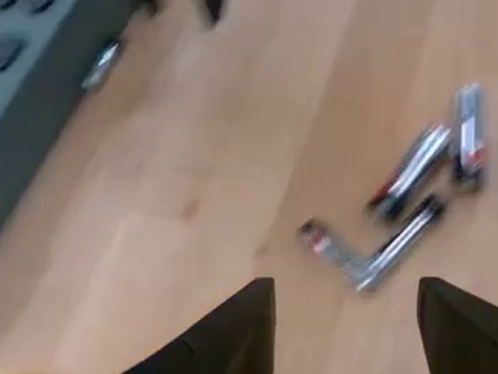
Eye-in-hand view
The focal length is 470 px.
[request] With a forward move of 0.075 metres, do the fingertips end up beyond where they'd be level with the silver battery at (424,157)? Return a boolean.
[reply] False
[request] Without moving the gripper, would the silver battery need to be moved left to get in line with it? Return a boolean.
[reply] True
